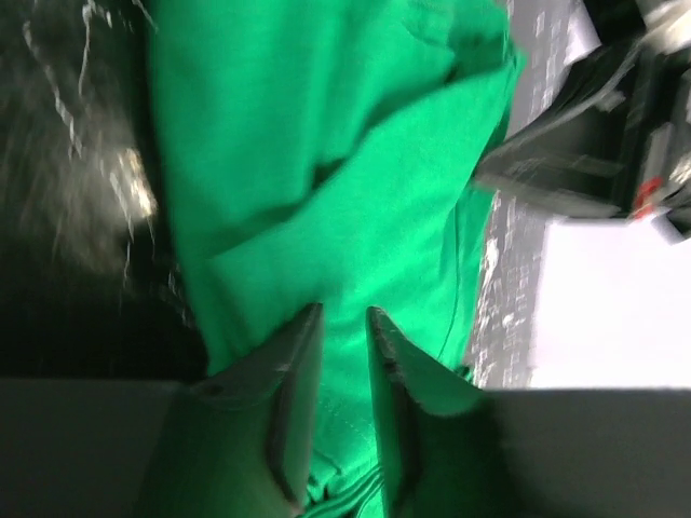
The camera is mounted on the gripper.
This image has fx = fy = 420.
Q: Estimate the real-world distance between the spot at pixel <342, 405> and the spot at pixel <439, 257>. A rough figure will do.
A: Around 10 cm, point to point.
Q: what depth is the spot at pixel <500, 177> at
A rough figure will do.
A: The camera is 22 cm from the spot at pixel <500, 177>.
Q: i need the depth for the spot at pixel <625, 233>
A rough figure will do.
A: Approximately 58 cm.
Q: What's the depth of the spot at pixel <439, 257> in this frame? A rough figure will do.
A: Maybe 22 cm.
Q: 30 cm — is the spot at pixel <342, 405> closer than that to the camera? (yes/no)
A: Yes
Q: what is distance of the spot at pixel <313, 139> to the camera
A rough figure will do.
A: It's about 13 cm away.
